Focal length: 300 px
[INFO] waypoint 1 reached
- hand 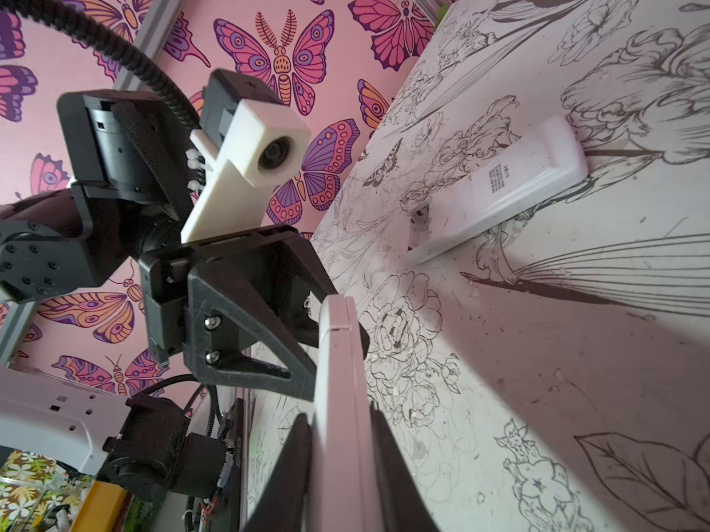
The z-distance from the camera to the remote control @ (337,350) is 0.108 m.
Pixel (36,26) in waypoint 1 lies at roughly 0.430 m from the camera.
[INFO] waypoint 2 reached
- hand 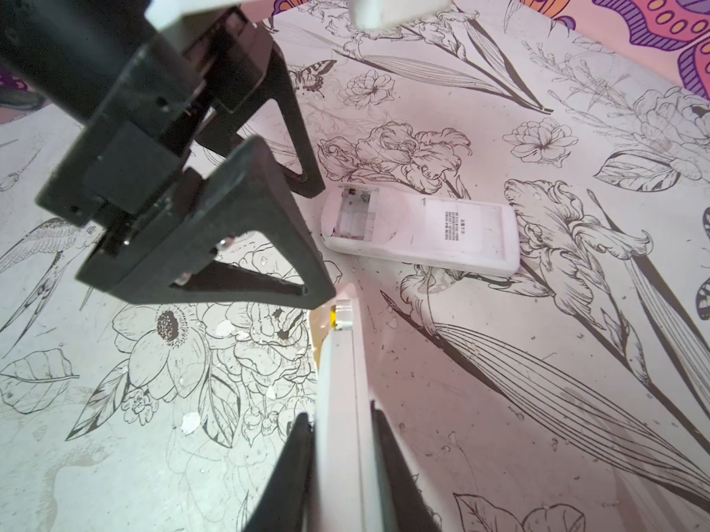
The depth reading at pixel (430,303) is 0.220 m.
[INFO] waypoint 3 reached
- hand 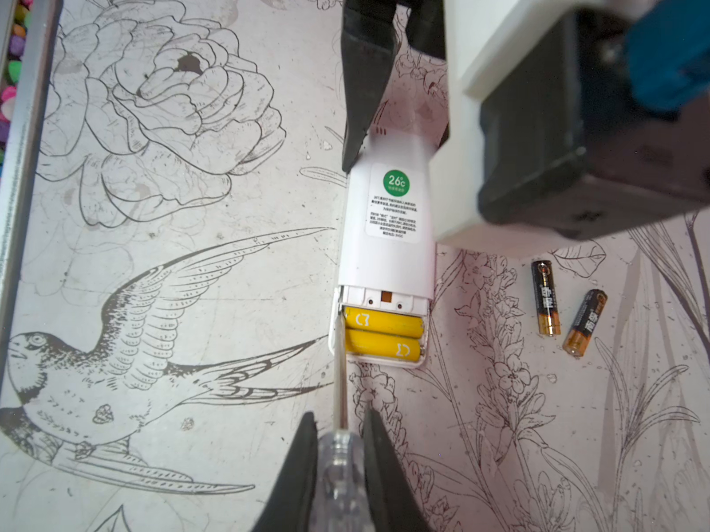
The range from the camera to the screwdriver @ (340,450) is 0.077 m.
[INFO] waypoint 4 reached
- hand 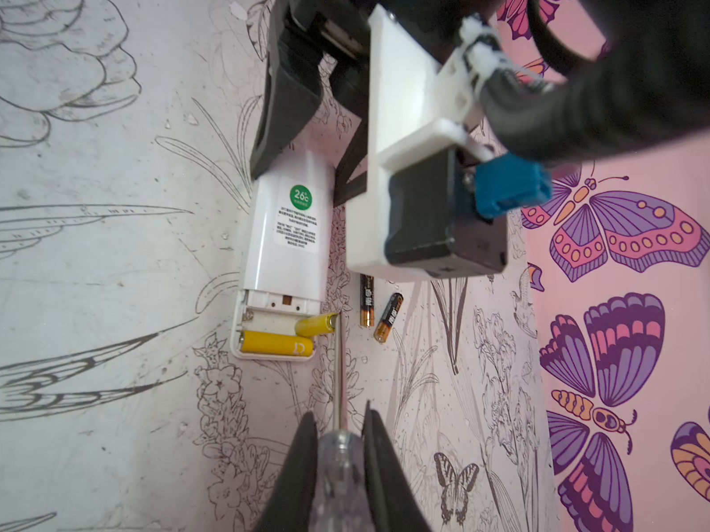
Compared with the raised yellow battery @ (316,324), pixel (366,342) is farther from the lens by 0.076 m.
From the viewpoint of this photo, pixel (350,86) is 0.125 m away.
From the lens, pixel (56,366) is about 0.116 m away.
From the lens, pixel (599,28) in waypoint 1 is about 0.234 m away.
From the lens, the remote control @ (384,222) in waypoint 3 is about 0.165 m away.
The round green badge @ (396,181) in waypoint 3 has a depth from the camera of 0.171 m.
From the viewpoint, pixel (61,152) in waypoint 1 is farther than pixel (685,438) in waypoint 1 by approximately 0.371 m.
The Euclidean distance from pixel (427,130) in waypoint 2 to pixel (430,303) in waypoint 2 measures 0.169 m.
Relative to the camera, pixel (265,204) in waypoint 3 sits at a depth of 0.171 m.
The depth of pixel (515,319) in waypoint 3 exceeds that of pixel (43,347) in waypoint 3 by 0.060 m.
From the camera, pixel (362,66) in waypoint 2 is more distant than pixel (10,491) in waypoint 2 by 0.173 m.
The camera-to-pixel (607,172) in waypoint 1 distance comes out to 0.181 m.
